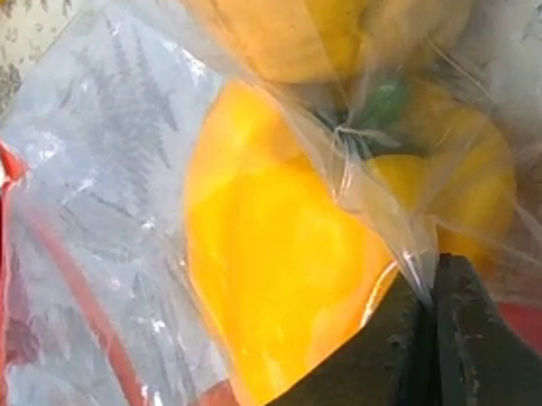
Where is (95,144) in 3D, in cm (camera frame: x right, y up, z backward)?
(-7.7, 2.7, -40.4)

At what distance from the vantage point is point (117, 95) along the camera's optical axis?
381mm

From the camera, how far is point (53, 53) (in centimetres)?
42.4

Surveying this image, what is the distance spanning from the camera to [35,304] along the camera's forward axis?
1.557 ft

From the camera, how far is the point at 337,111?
0.17 meters

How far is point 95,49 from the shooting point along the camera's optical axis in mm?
388

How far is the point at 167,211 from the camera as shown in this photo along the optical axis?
1.196ft

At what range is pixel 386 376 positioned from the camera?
0.301 ft

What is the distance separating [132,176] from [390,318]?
28.5 centimetres

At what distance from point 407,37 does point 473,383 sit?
0.10 m

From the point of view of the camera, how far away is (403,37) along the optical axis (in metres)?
0.17

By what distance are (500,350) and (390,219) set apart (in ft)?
0.23

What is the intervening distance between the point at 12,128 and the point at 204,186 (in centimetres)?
29.9

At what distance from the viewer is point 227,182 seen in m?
0.18

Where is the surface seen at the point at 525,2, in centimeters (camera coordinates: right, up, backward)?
(6.0, 4.8, -19.1)

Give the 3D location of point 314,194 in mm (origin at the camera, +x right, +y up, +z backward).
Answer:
(9, 2, -170)
